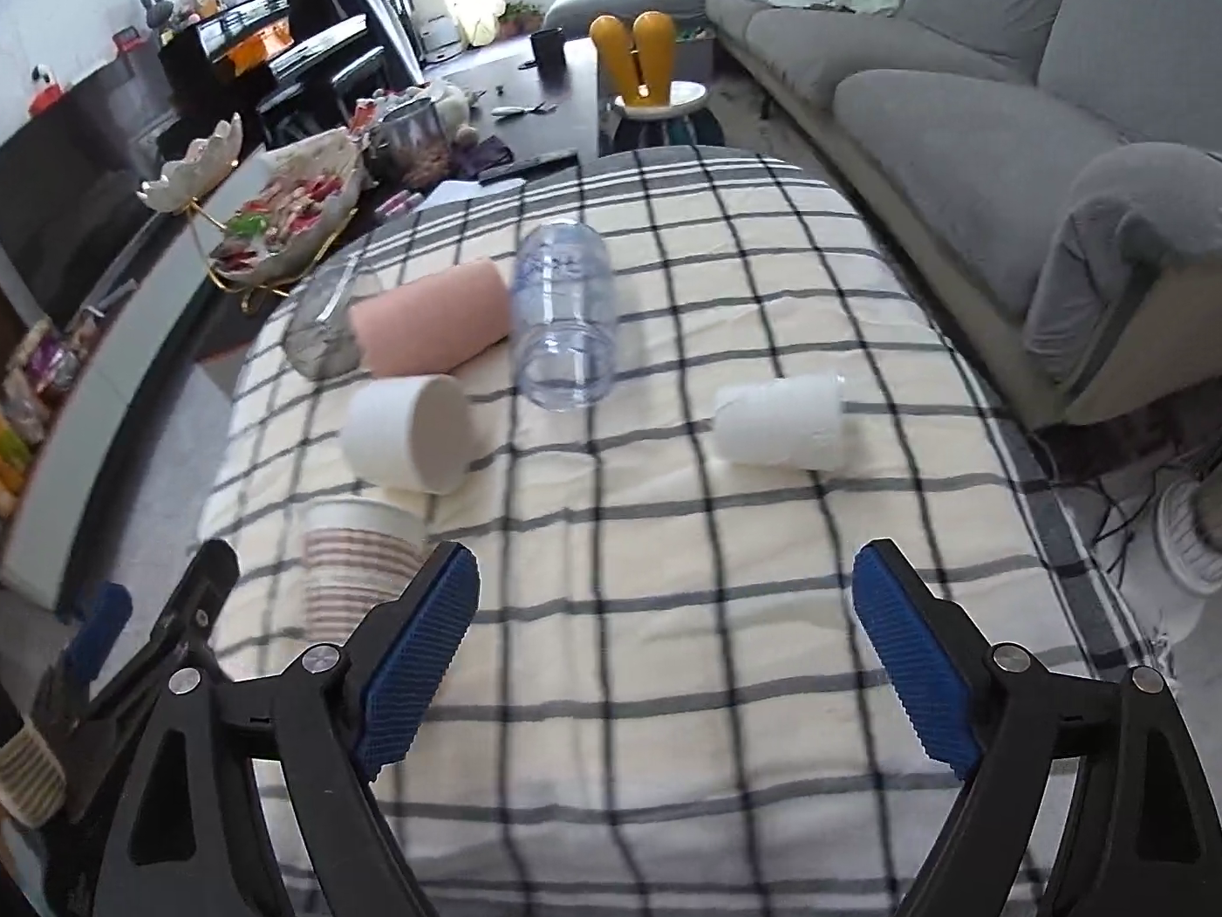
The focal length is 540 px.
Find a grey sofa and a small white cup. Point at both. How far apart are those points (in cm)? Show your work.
Grey sofa: at (1050, 92), depth: about 88.7 cm
Small white cup: at (784, 427), depth: about 25.5 cm
Difference in the image plane: about 117.0 cm
Depth difference = 88.7 - 25.5 = 63.2 cm
Distance = sqrt(difference in the image plane^2 + depth difference^2) = sqrt(117.0^2 + 63.2^2) = 133.0 cm
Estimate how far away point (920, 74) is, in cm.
86.9
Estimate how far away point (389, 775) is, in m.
0.196
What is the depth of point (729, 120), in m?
1.714
